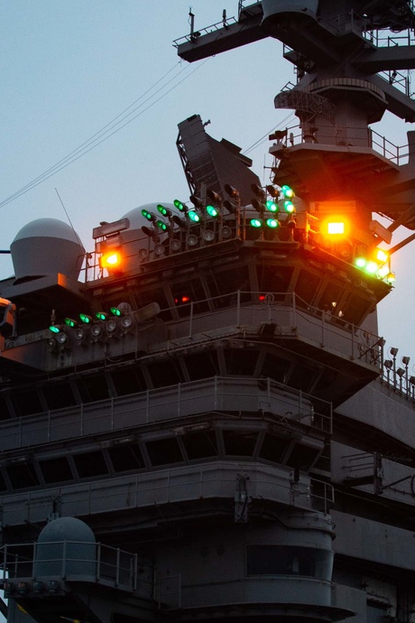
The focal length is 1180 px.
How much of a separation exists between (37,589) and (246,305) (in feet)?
37.4

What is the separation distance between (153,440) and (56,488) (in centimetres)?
416

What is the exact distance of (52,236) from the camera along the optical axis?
4078cm

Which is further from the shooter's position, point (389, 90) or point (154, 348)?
point (389, 90)

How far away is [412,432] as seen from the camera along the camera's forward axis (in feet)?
151

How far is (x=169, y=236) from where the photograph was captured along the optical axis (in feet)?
126

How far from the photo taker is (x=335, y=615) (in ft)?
114

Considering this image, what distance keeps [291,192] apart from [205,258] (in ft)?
12.0

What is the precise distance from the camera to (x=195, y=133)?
43.5 m

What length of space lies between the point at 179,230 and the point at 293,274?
3.98 m

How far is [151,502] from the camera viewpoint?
3549cm

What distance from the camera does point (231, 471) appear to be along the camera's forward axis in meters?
34.6

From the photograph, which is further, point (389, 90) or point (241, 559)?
point (389, 90)

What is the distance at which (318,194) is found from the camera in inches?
1905

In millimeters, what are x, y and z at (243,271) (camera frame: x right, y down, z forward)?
(1144, -1267, 37998)

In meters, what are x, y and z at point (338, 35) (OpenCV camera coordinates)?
(5.19, -10.79, 47.61)

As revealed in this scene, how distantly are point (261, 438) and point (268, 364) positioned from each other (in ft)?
8.94

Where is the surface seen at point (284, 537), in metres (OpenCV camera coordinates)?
(2.31, 6.77, 34.85)

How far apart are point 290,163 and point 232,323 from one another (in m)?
11.4

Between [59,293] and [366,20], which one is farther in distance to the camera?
[366,20]

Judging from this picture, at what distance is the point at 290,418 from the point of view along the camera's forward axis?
3585 cm
